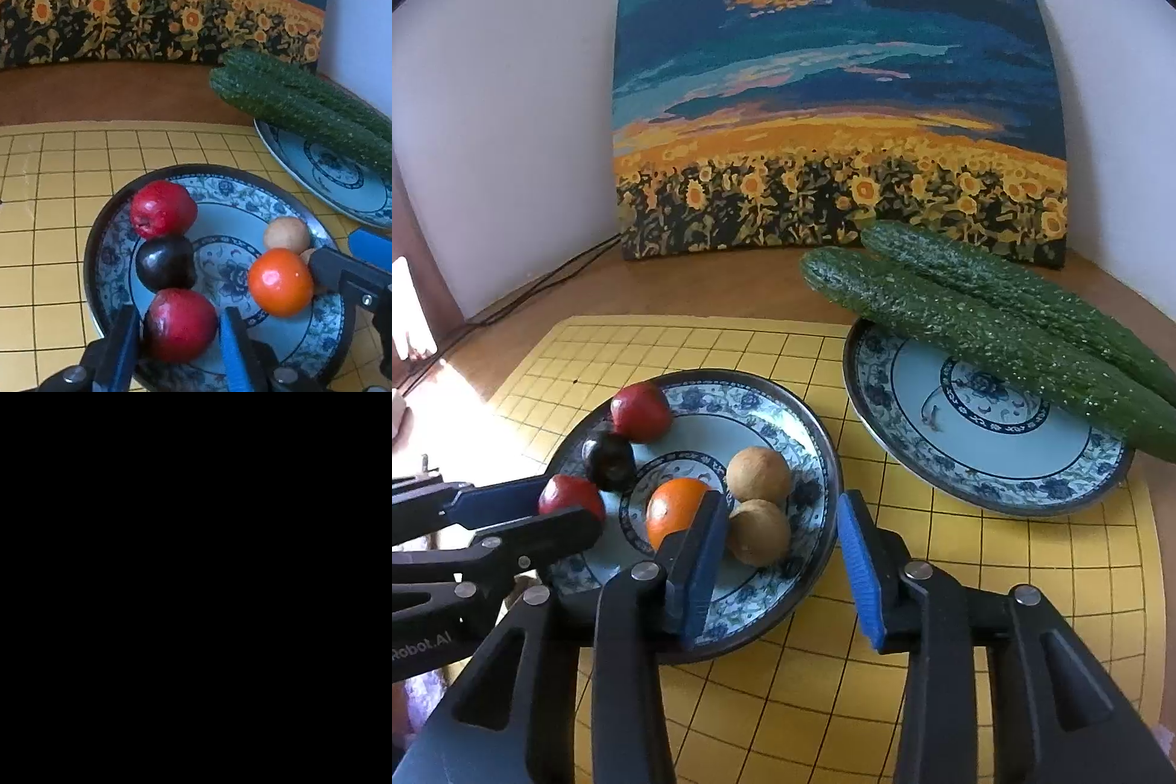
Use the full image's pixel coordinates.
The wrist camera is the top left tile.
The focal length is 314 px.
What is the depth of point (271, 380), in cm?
7.6
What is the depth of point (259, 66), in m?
0.248
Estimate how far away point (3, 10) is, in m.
0.225
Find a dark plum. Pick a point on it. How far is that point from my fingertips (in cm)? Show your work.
Where the fingertips would meet: pixel (175, 315), depth ≈ 13.1 cm
Dark plum: pixel (164, 261), depth ≈ 13.2 cm
Ahead = object depth - fingertip depth = 13.2 - 13.1 = 0.1 cm
Right of the fingertips ≈ -0.5 cm
Down from the fingertips ≈ -2.3 cm
Distance = sqrt(ahead^2 + right^2 + down^2) = sqrt(0.1^2 + (-0.5)^2 + (-2.3)^2) = 2.4 cm
